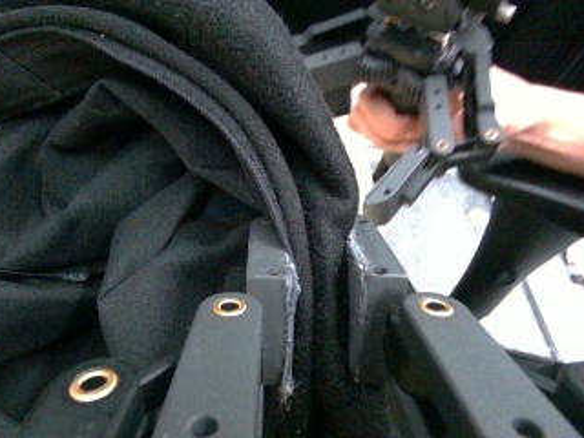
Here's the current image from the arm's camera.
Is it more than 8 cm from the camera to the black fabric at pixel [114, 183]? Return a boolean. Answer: True
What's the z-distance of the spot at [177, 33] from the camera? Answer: Looks like 8.3 cm.
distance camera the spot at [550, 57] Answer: 144.9 cm from the camera.
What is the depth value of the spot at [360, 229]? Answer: It's roughly 10.3 cm from the lens.
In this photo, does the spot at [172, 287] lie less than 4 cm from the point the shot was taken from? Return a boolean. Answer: False
